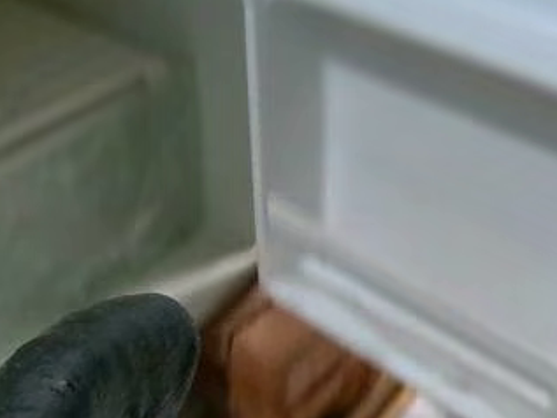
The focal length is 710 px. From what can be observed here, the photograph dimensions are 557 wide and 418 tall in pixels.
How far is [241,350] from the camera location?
857mm

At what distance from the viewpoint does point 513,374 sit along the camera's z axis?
0.547 m

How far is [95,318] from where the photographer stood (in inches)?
3.44

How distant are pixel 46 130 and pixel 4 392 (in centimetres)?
64.2

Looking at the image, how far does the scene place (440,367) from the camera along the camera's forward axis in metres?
0.608

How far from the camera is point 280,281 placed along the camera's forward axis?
769 mm

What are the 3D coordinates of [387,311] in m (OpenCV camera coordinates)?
(0.100, 0.094, 0.650)

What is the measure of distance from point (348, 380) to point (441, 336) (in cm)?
37.4

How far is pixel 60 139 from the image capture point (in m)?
0.673

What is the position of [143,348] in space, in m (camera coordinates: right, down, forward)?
(-0.016, 0.017, 0.087)

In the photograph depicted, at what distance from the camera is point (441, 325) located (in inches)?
23.55

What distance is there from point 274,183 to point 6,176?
22.3cm

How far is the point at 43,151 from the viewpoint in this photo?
66.0 centimetres

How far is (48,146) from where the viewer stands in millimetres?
664

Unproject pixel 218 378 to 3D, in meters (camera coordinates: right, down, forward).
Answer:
(-0.075, 0.215, 0.915)
